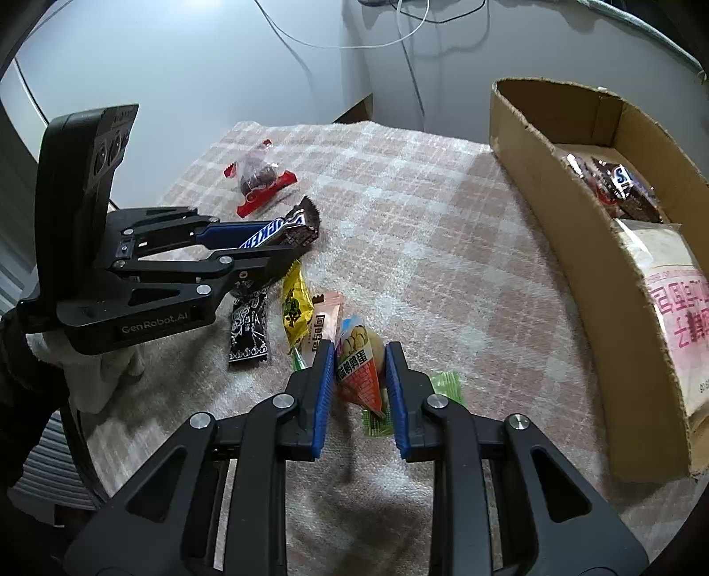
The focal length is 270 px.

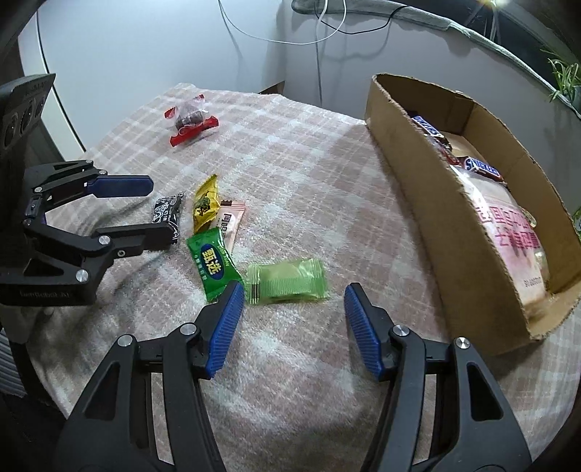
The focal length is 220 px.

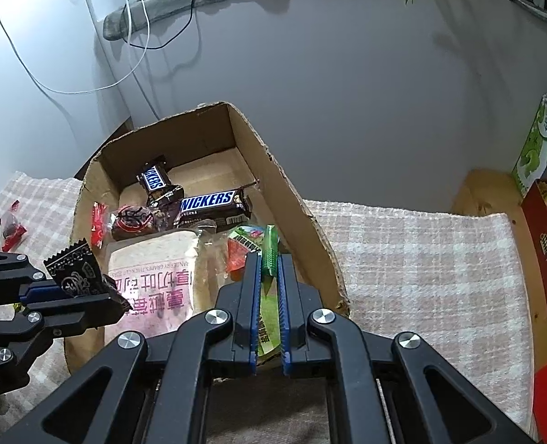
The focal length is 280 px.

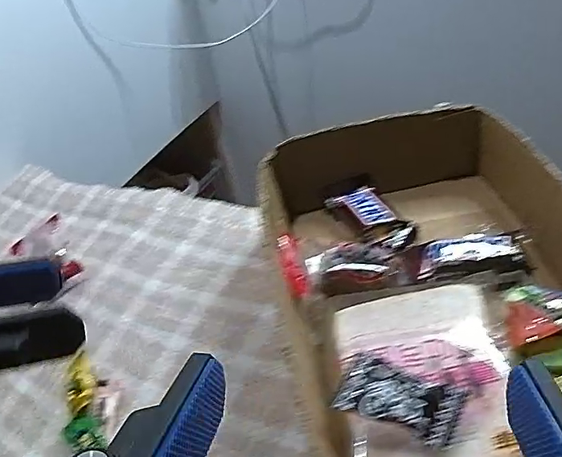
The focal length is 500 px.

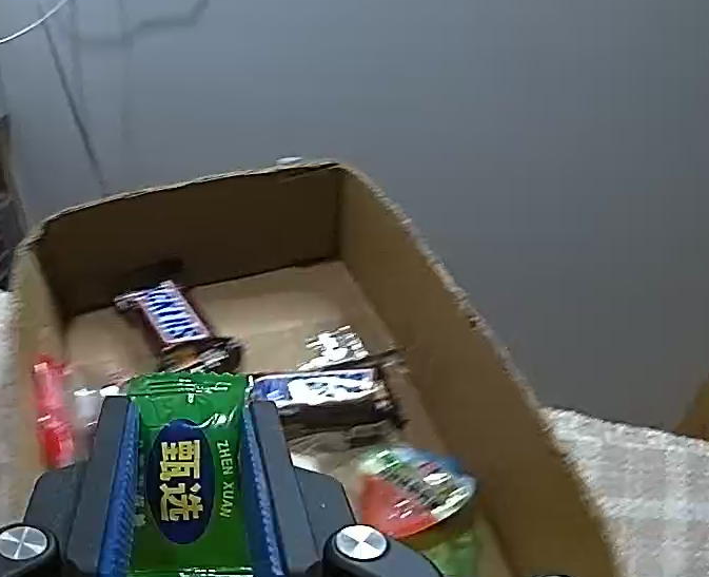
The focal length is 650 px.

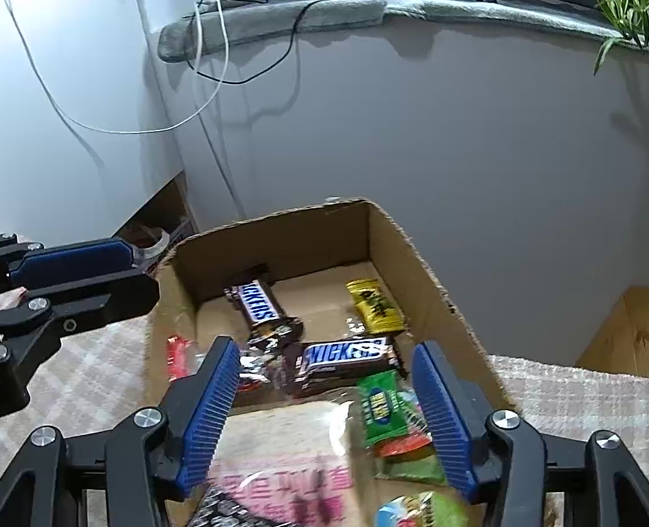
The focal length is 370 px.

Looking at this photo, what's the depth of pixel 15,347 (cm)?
7.6

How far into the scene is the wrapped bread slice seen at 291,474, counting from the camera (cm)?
15.5

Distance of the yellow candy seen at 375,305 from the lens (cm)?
26.0

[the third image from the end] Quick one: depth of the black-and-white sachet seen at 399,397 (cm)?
18.4

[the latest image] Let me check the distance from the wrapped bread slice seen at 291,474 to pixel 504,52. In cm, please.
51.9

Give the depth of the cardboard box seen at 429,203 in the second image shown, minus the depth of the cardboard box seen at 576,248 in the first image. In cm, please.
2.3

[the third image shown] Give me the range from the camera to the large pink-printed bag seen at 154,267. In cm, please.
17.9

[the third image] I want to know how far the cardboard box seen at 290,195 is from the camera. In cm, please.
18.5

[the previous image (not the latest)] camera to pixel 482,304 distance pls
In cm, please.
74.7

